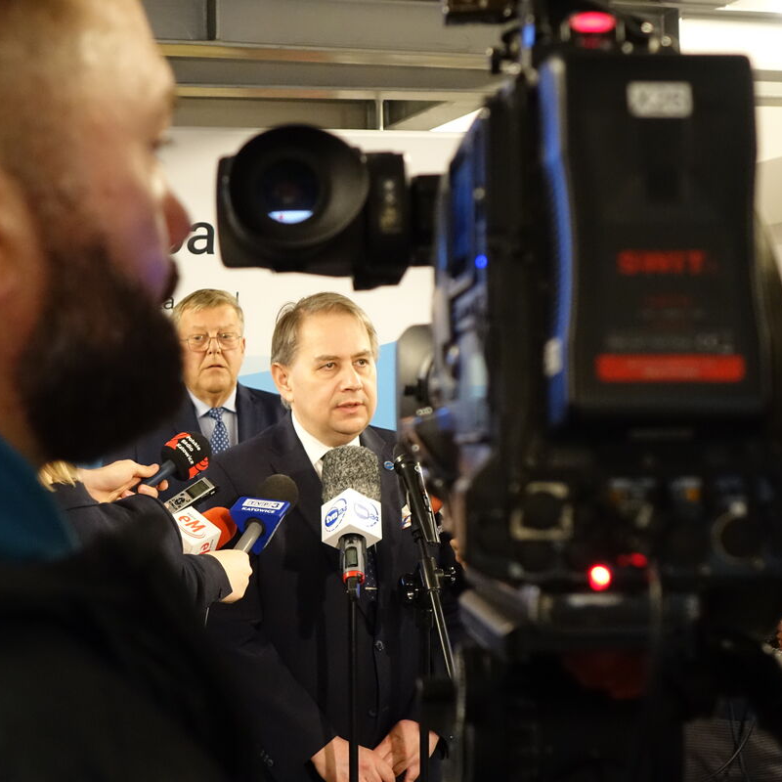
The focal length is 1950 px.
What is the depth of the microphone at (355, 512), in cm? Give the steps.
Opposite edges: (351, 444), (354, 598)
Real size parallel to the image plane: about 22.1 cm
Apparent size = sqrt((354 - 351)^2 + (598 - 444)^2) = 154 px
Depth = focal length * real size / apparent size = 1950 * 22.1 / 154 = 279.8 cm
